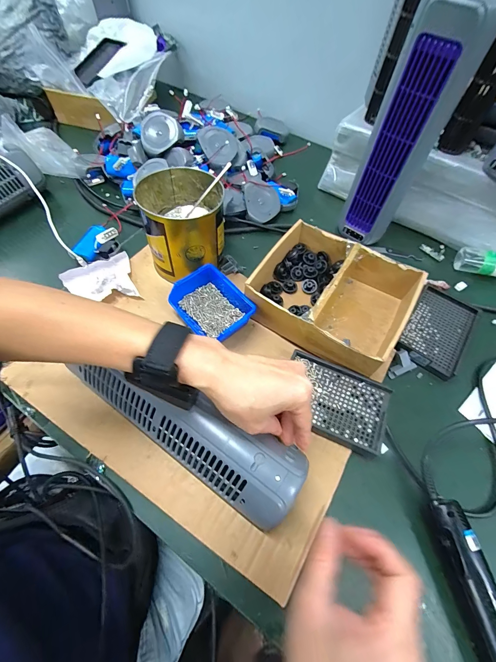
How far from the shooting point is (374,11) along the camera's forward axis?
0.69 metres

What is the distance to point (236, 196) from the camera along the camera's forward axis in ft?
1.75

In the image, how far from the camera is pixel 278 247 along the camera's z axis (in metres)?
0.43

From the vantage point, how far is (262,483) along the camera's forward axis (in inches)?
10.53

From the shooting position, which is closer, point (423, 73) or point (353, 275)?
point (423, 73)

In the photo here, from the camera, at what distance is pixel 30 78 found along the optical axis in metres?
0.64

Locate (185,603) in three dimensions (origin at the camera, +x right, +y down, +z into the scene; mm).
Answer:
(-91, 396, 419)

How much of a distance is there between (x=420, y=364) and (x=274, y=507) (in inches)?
11.41

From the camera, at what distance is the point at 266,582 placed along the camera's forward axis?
29.1 cm

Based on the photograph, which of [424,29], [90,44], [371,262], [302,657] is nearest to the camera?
[302,657]

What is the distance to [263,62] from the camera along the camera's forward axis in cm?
74.4

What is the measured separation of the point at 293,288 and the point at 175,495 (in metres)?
0.33

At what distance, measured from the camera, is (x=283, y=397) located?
9.40 inches

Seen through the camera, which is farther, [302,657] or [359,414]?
[359,414]

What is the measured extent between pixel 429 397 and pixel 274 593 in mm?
302

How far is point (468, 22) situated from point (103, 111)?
24.65 inches

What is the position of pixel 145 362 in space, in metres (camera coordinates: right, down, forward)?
(-0.074, 0.023, 0.208)

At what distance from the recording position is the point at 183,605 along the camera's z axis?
0.42 m

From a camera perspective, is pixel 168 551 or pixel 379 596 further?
pixel 168 551

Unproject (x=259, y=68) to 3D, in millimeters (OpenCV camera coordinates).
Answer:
(29, -685, 751)

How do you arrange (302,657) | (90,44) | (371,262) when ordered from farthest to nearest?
(90,44), (371,262), (302,657)

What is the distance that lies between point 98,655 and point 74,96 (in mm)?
905

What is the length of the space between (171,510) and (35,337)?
0.23 metres
